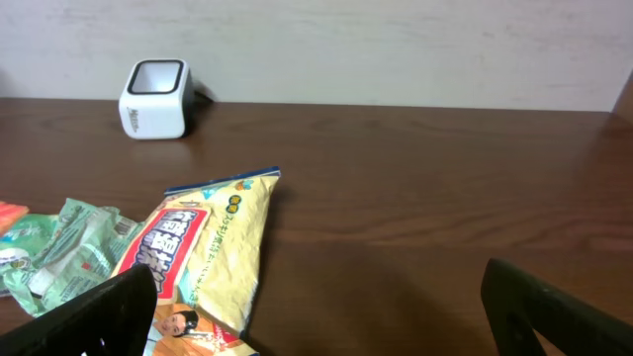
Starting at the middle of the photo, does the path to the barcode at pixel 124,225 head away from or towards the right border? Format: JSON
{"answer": "away from"}

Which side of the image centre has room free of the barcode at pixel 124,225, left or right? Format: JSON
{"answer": "right"}

